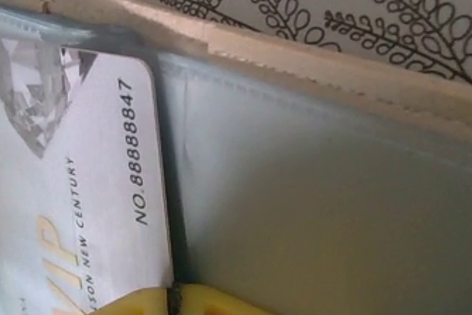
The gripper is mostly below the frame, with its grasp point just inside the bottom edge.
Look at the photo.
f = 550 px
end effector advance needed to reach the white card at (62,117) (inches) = 0.7
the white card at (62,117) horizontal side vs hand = left
